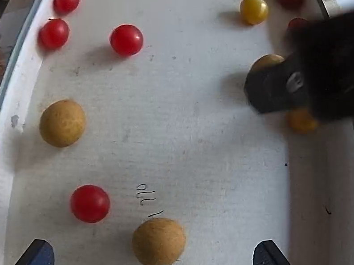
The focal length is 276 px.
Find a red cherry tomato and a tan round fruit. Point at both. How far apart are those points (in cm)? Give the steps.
Red cherry tomato: at (90, 203), depth ≈ 13.5 cm
Tan round fruit: at (158, 243), depth ≈ 12.4 cm
Gap across the image ≈ 3.8 cm
Depth gap = 13.5 - 12.4 = 1.1 cm
Straight-line distance = √(gap across the image² + depth gap²) = √(3.8² + 1.1²) = 4.0 cm
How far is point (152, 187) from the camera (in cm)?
15.3
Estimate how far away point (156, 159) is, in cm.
15.7
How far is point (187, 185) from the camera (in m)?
0.152
